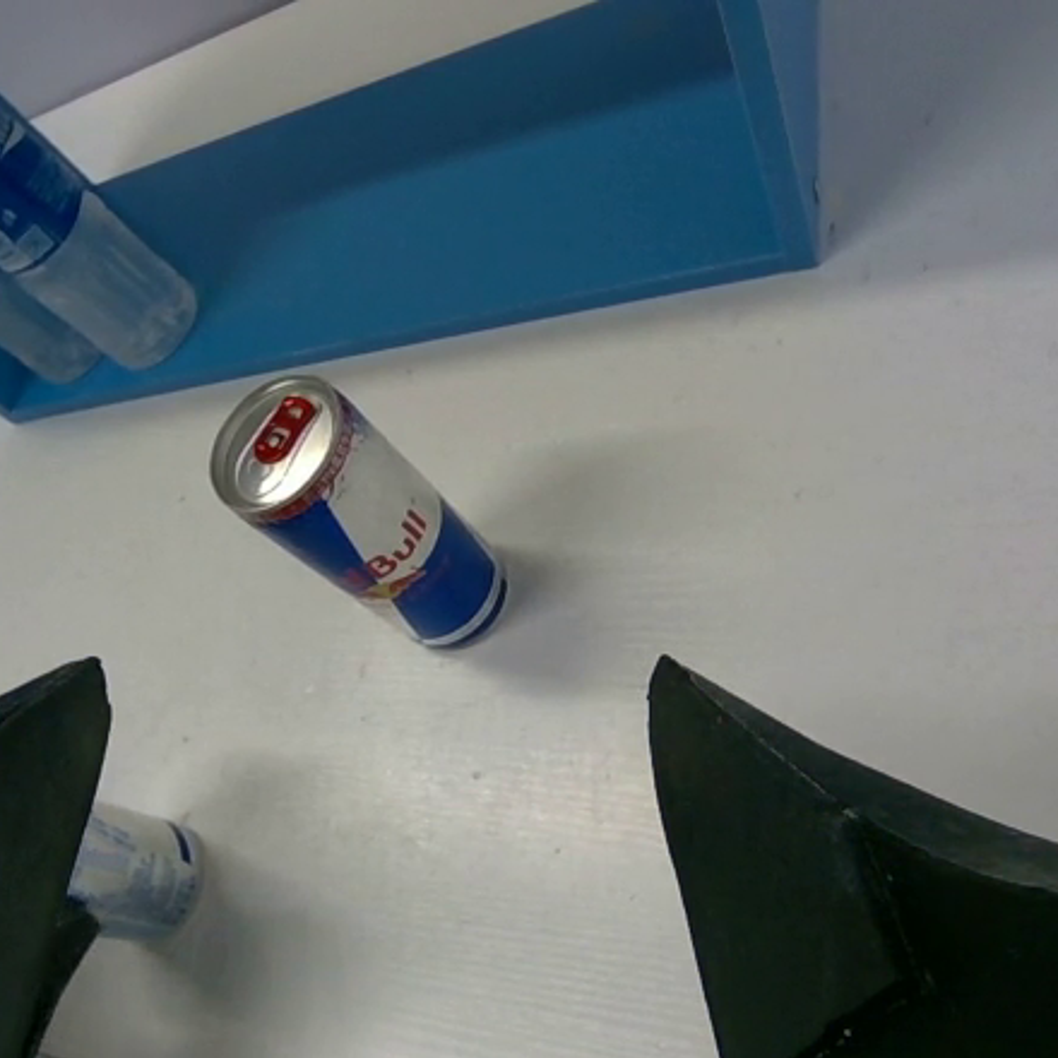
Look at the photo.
Please work out how wide the can near [304, 467] is. (in millimeters) Leave out the unit. -> 48
